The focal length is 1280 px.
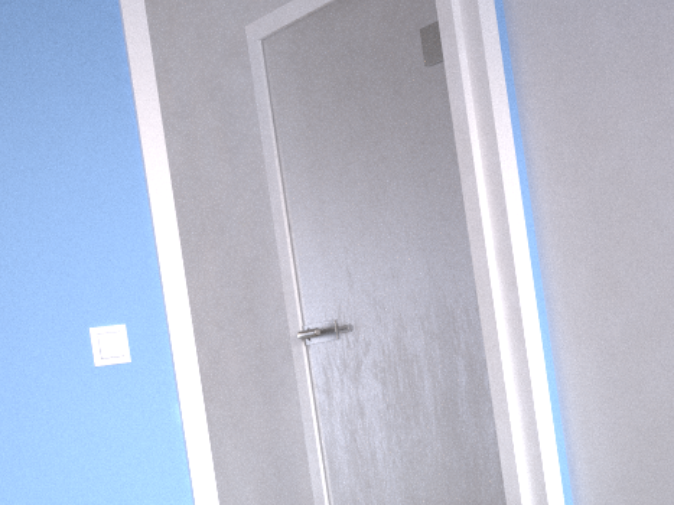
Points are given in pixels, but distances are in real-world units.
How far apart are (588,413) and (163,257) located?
1.17 meters

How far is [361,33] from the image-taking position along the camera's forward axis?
3671 millimetres

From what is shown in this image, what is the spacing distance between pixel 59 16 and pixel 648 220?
1.38 m

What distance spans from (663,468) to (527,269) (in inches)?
24.4

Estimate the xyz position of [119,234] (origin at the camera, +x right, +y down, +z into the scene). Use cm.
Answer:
(-45, -4, 269)

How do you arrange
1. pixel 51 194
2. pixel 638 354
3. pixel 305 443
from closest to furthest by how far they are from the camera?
pixel 51 194 < pixel 638 354 < pixel 305 443

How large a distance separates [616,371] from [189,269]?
2.26 m

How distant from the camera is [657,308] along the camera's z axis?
298cm

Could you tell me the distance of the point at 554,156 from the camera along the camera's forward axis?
324 cm

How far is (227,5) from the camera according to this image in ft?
15.0

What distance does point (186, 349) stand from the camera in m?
2.72

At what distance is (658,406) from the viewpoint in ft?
9.80

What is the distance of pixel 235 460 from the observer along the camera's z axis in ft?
15.7

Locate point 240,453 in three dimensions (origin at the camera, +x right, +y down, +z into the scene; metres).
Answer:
(-0.36, 0.75, 4.74)

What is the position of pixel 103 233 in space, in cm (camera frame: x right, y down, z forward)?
(-48, -4, 267)

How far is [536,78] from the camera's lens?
328cm

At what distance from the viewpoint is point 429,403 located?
11.6 ft

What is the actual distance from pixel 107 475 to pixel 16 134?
705 mm

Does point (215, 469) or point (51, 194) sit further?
point (215, 469)

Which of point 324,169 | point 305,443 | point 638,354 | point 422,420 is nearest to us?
point 638,354

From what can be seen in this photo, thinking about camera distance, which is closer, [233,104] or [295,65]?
[295,65]

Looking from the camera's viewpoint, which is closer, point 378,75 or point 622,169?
point 622,169

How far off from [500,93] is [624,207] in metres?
0.47
